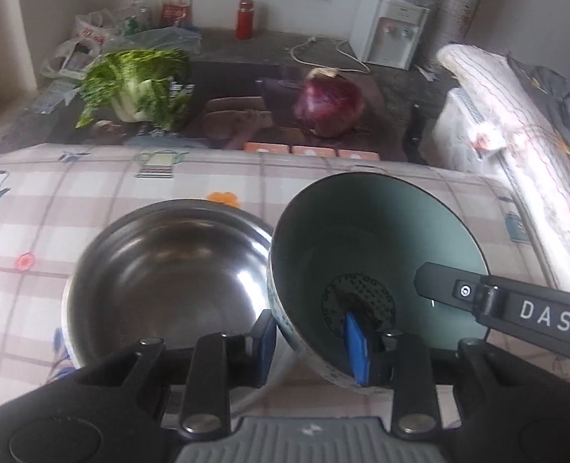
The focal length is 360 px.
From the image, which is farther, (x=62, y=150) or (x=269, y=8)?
(x=269, y=8)

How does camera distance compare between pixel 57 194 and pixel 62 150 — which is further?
pixel 62 150

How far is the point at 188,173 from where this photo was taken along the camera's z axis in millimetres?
367

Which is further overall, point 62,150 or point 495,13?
point 495,13

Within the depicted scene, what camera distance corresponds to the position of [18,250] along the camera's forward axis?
28.1cm

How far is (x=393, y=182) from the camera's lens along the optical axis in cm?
19.5

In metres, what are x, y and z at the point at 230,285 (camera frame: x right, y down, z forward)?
(-0.042, 0.041, 0.279)

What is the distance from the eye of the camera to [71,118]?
477 mm

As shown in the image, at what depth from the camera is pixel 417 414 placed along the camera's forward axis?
0.200ft

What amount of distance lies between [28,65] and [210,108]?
1.27 metres

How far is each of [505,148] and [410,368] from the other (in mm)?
499

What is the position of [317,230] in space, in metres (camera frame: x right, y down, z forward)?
(0.017, -0.001, 0.193)

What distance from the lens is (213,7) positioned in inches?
62.46

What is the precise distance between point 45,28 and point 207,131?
4.529 feet

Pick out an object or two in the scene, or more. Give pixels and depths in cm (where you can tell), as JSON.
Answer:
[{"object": "leafy cabbage", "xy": [136, 85], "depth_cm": 42.7}, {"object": "green bowl", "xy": [381, 241], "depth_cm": 20.5}, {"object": "red bottle", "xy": [245, 19], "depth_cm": 156.5}, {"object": "water dispenser", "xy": [392, 27]}, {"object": "checked tablecloth", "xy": [62, 217], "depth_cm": 31.1}, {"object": "steel bowl", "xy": [165, 275], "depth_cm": 27.5}]

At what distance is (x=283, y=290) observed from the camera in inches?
6.14

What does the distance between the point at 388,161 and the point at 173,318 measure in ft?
1.08

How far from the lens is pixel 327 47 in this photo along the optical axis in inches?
66.43
